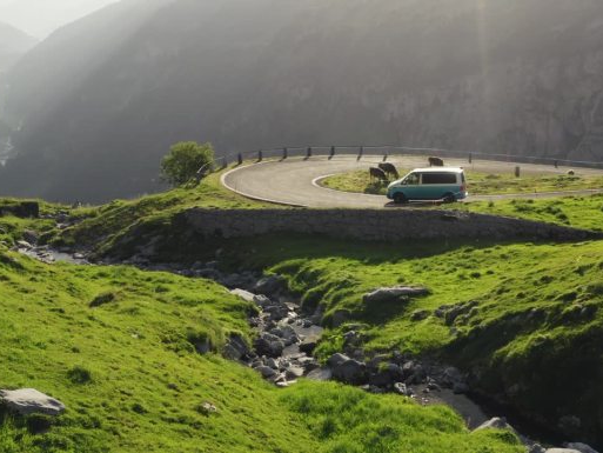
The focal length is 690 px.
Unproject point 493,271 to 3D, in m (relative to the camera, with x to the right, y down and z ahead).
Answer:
(10.84, 2.53, 38.33)

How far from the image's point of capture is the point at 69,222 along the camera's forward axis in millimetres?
72132

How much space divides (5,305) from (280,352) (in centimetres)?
1241

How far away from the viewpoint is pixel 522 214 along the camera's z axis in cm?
4687

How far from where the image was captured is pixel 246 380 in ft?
89.8

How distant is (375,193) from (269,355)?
113 ft

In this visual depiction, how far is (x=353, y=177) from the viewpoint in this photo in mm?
76184

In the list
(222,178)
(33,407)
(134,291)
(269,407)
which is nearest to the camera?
(33,407)

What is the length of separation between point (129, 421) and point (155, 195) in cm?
5003

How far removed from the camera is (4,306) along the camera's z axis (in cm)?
2695

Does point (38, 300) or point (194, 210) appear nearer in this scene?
point (38, 300)

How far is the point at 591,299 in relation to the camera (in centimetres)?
2799

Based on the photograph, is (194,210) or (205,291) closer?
(205,291)

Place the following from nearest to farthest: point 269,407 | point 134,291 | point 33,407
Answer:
point 33,407, point 269,407, point 134,291

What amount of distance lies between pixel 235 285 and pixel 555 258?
20.9 metres

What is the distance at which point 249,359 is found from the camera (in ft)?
105

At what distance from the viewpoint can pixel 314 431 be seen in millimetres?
23381

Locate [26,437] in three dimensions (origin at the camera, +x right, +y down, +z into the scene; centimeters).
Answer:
(-687, 526, 1751)

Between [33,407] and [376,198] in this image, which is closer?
[33,407]

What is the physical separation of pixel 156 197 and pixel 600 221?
1612 inches

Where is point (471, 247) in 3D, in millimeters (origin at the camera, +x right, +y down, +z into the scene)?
(10972, 1363, 43671)

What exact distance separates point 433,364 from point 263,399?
8.18 metres

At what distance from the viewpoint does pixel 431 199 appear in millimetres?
55917
